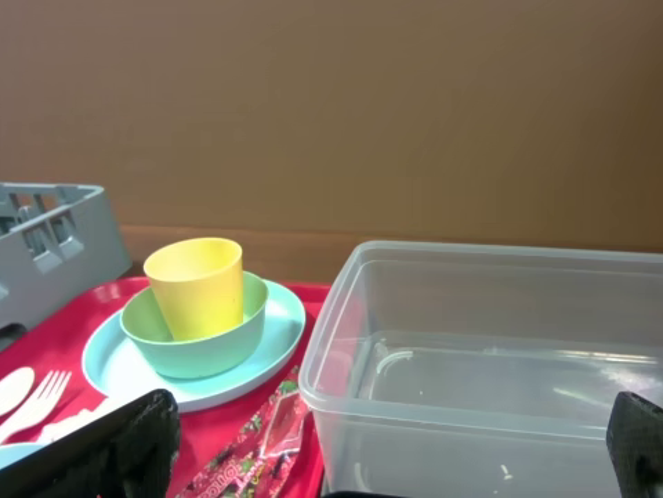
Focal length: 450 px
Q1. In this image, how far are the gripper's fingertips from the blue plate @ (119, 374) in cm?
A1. 35.4 centimeters

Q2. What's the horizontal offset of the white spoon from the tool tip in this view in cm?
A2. left 29.5 centimeters

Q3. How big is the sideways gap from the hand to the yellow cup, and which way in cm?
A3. left 15.3 centimeters

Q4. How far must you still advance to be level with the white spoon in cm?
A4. 18.1 centimeters

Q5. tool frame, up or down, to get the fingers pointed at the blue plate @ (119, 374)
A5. down

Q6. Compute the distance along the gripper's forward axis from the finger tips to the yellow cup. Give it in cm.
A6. 21.8 centimeters

